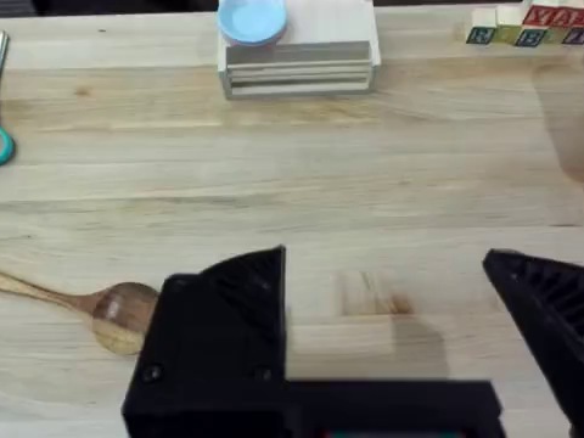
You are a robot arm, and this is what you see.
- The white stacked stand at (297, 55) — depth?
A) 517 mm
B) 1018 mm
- A
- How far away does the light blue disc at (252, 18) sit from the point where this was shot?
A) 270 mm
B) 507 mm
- B
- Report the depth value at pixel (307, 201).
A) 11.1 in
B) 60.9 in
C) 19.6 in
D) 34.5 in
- C
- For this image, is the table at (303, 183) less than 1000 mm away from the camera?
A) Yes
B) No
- A
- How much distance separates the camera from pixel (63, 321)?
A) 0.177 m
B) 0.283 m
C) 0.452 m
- C
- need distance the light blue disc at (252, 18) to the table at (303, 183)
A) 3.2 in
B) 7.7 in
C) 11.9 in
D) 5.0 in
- B
